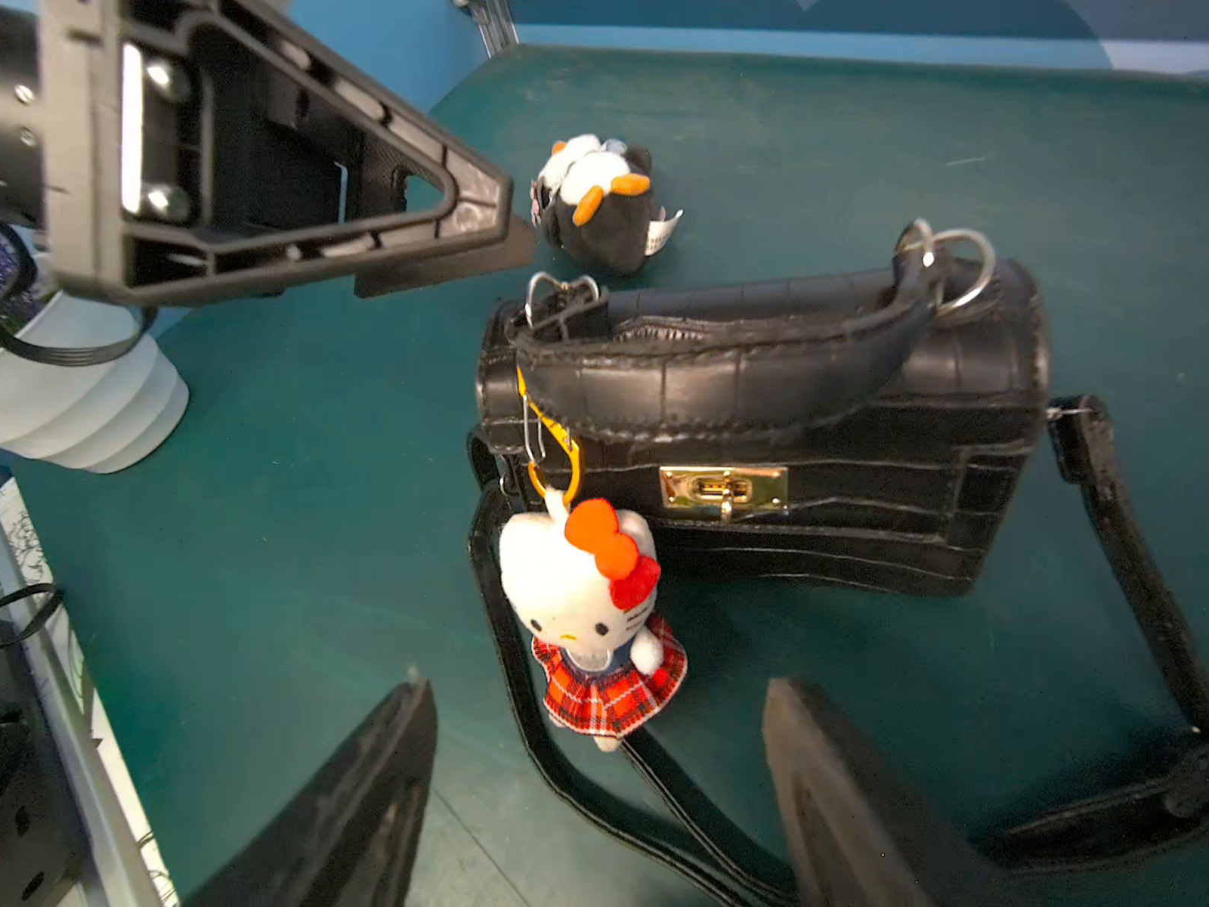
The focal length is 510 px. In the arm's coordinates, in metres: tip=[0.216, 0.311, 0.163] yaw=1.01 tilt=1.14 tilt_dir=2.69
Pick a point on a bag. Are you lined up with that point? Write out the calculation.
Bag: pixel (812, 423)
Spot straight below the gripper: (675, 798)
Offset right in the image ≈ 0.052 m
Offset up in the image ≈ 0.053 m
Image right, in the arm's axes = (cos(yaw), sin(yaw)) = (cos(1.01), sin(1.01)) = (0.532, 0.847)
Image up, in the arm's axes = (-sin(yaw), cos(yaw)) = (-0.847, 0.532)
Move = offset right · image right + offset up · image up = 0.052 · (0.532, 0.847) + 0.053 · (-0.847, 0.532) = (-0.017, 0.072) m
Goal = tip + move = (0.216, 0.311) + (-0.017, 0.072) = (0.199, 0.383) m
Length of the move = √((-0.017)² + 0.072²) = 0.074 m
Lined up (within 0.02 m)? 0.074 ≥ 0.02, so no
